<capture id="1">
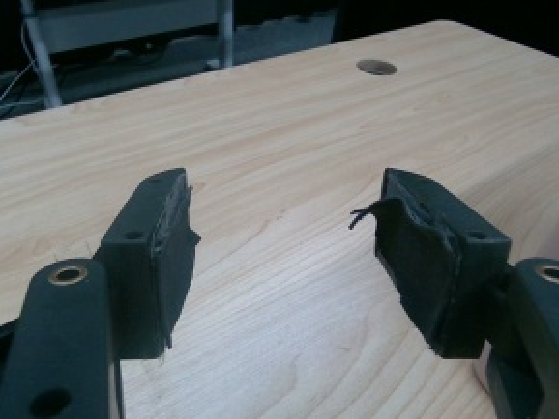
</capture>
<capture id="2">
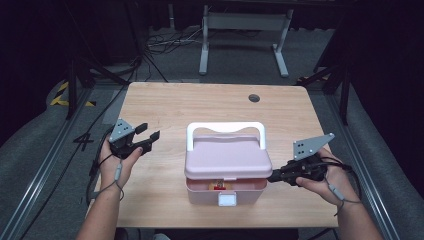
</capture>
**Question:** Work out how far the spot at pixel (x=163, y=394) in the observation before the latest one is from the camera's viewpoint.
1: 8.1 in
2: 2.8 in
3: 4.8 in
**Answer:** 1

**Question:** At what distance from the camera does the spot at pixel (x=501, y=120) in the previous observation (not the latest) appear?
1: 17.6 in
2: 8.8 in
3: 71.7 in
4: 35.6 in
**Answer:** 1

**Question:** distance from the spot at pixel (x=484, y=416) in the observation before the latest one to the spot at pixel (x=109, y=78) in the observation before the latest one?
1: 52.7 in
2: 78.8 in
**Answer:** 2

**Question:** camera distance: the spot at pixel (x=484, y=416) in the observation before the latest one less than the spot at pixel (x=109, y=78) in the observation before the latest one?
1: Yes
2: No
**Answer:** 1

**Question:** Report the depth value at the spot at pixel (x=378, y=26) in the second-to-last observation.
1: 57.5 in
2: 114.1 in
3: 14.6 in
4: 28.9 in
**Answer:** 1

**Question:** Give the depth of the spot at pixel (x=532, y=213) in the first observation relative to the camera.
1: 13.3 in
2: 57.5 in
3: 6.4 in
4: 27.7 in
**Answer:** 1

